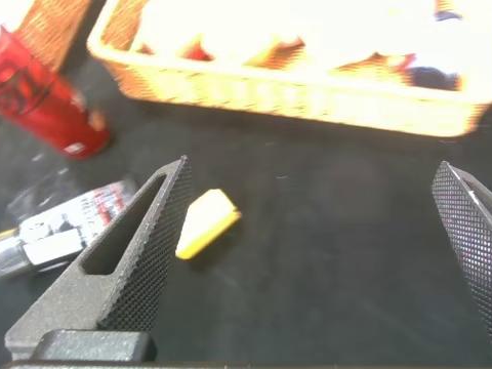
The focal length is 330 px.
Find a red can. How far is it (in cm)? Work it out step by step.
Pixel: (13, 85)
Endpoints: (16, 122), (56, 75)
Apparent size = sqrt((56 - 16)^2 + (122 - 75)^2) = 62 px
Real size: about 5.4 cm
Distance = focal length * real size / apparent size = 330 * 5.4 / 62 = 28.7 cm
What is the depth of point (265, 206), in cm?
33.3
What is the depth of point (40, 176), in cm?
36.0
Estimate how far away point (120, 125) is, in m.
0.378
